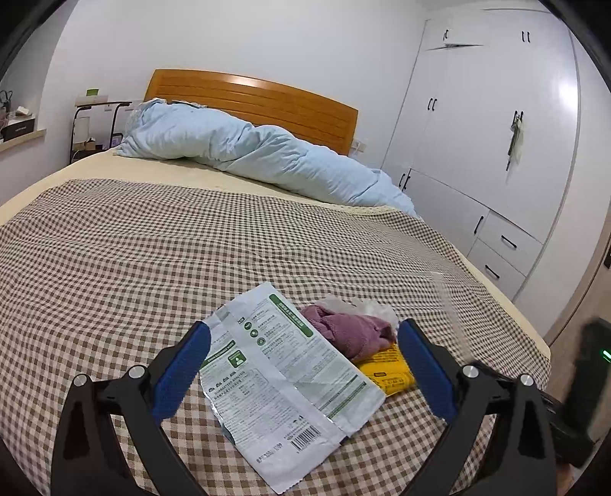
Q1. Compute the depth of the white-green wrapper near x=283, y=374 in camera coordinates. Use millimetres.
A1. Roughly 185mm.

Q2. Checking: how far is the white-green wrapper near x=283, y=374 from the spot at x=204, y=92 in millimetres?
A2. I'd say 1924mm.

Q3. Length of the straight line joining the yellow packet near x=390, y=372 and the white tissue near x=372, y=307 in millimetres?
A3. Roughly 103mm.

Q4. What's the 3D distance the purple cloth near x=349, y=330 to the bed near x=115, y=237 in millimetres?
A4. My estimate is 408mm.

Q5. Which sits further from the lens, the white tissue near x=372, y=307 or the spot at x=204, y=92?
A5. The spot at x=204, y=92 is further.

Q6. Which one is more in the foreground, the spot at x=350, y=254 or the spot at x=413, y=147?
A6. The spot at x=350, y=254, it seems.

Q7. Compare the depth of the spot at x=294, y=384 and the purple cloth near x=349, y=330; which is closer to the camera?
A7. That's the spot at x=294, y=384.

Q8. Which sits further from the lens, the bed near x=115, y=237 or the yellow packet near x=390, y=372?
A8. That's the bed.

